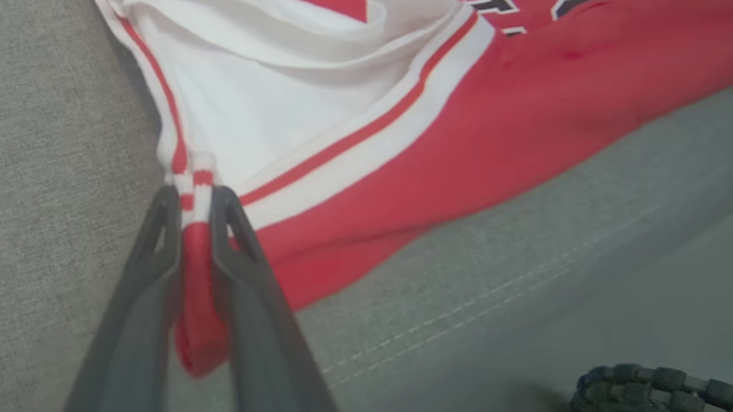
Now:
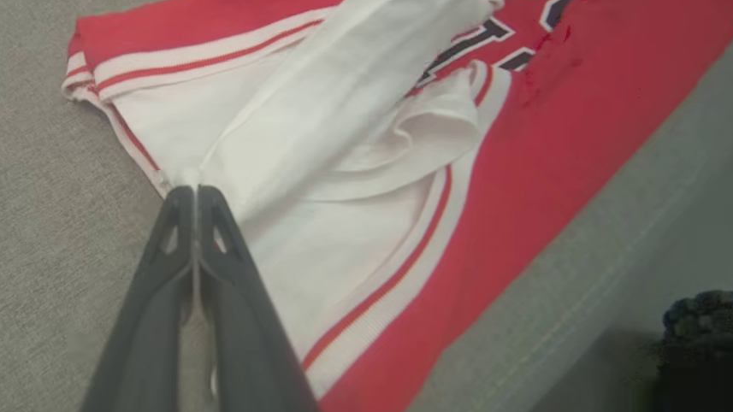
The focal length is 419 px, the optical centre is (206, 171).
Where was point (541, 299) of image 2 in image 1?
[465, 269]
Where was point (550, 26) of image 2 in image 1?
[558, 23]
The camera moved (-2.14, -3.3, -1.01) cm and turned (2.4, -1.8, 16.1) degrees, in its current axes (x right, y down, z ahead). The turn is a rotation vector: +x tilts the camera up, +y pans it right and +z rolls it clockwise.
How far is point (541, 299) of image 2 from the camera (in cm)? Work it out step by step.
In image 1: (465, 269)
Lens distortion: too large to triangulate
Estimated depth ≈ 14.6 cm
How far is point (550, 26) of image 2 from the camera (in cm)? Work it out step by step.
In image 1: (558, 23)
Lens distortion: too large to triangulate
Estimated depth ≈ 19.0 cm
